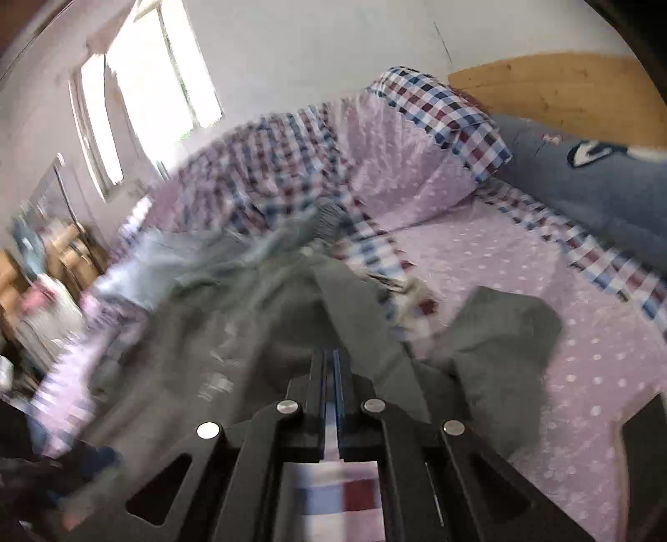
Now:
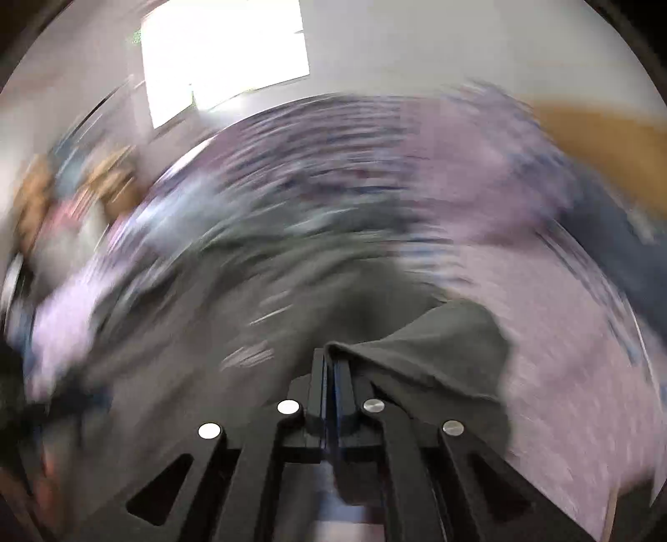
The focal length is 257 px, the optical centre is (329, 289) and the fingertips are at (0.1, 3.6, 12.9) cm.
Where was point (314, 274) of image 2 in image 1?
[269, 290]
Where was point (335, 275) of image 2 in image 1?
[287, 288]
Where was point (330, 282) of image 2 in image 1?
[284, 296]
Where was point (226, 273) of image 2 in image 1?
[193, 312]
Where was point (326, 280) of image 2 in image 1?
[280, 295]
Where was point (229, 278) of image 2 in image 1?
[197, 316]
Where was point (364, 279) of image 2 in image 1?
[315, 285]
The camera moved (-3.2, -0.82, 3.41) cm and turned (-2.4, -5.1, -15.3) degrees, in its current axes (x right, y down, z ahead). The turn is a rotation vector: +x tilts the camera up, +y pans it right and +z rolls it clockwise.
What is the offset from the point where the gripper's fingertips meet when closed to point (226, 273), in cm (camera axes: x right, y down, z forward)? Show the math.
In image 1: (193, 312)
Lens distortion: too large to triangulate
Depth ≈ 33.9 cm
Right of the camera ≈ -14.4 cm
Down from the camera ≈ -2.2 cm
From the fingertips = (right, down, depth) - fingertips = (-14.4, -2.2, 33.9) - (0.1, 3.6, 12.9) = (-14.5, -5.8, 21.0) cm
If I closed now, would that point be between the fingertips? no
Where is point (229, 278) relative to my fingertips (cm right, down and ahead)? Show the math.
In image 1: (197, 316)
Lens distortion: too large to triangulate
Depth ≈ 33.7 cm
Right of the camera ≈ -13.7 cm
Down from the camera ≈ -1.5 cm
From the fingertips = (right, down, depth) - fingertips = (-13.7, -1.5, 33.7) - (0.1, 3.6, 12.9) = (-13.8, -5.1, 20.8) cm
If I closed now, would that point be between the fingertips? no
